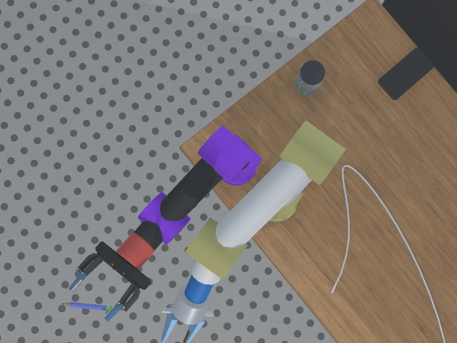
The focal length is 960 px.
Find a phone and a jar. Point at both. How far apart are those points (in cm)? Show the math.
Phone: at (405, 73), depth ≈ 249.7 cm
Jar: at (309, 78), depth ≈ 237.0 cm
Gap in the image plane ≈ 26.4 cm
Depth gap = 249.7 - 237.0 = 12.7 cm
Total distance = √(gap in the image plane² + depth gap²) = √(26.4² + 12.7²) = 29.3 cm
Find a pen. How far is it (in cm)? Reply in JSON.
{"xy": [88, 306], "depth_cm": 208.7}
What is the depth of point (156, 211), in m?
2.12
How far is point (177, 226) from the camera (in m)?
2.12
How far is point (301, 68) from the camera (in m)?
2.37
